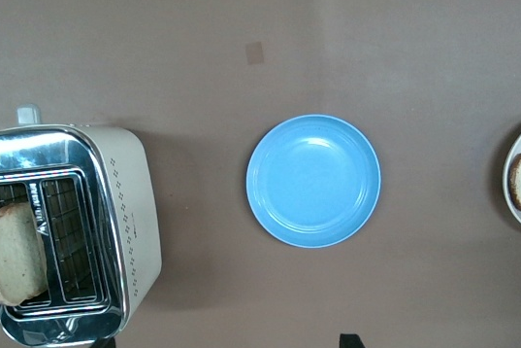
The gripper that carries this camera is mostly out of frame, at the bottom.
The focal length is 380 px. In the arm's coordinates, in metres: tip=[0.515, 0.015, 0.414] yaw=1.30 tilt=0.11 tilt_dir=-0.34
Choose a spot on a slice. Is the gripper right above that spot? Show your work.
Slice: pixel (9, 258)
Where the gripper would land: (249, 191)
Offset right in the picture ≈ -0.244 m
Offset up in the picture ≈ -0.033 m
Picture right, in the arm's axes = (cos(yaw), sin(yaw)) = (cos(1.30), sin(1.30)) = (0.267, 0.964)
Picture up, in the arm's axes = (-sin(yaw), cos(yaw)) = (-0.964, 0.267)
Move = offset right * picture right + offset up * picture up = -0.244 * (0.267, 0.964) + (-0.033) * (-0.964, 0.267) = (-0.033, -0.244) m
New position = tip + move = (0.515, 0.015) + (-0.033, -0.244) = (0.482, -0.229) m
Distance to move = sqrt((-0.033)^2 + (-0.244)^2) = 0.246 m
Lined up (within 0.02 m)? 0.246 >= 0.02, so no
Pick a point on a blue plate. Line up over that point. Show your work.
Blue plate: pixel (314, 170)
Where the gripper would land: (249, 191)
Offset right in the picture ≈ 0.100 m
Offset up in the picture ≈ 0.027 m
Picture right, in the arm's axes = (cos(yaw), sin(yaw)) = (cos(1.30), sin(1.30)) = (0.267, 0.964)
Picture up, in the arm's axes = (-sin(yaw), cos(yaw)) = (-0.964, 0.267)
Move = offset right * picture right + offset up * picture up = 0.100 * (0.267, 0.964) + 0.027 * (-0.964, 0.267) = (0.001, 0.104) m
New position = tip + move = (0.515, 0.015) + (0.001, 0.104) = (0.516, 0.119) m
Distance to move = sqrt(0.001^2 + 0.104^2) = 0.104 m
Lined up already (within 0.02 m)? 0.104 >= 0.02, so no
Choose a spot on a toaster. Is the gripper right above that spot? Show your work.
Toaster: pixel (81, 177)
Where the gripper would land: (249, 191)
Offset right in the picture ≈ -0.171 m
Offset up in the picture ≈ 0.046 m
Picture right, in the arm's axes = (cos(yaw), sin(yaw)) = (cos(1.30), sin(1.30)) = (0.267, 0.964)
Picture up, in the arm's axes = (-sin(yaw), cos(yaw)) = (-0.964, 0.267)
Move = offset right * picture right + offset up * picture up = -0.171 * (0.267, 0.964) + 0.046 * (-0.964, 0.267) = (-0.090, -0.153) m
New position = tip + move = (0.515, 0.015) + (-0.090, -0.153) = (0.425, -0.138) m
Distance to move = sqrt((-0.090)^2 + (-0.153)^2) = 0.178 m
Lined up (within 0.02 m)? 0.178 >= 0.02, so no
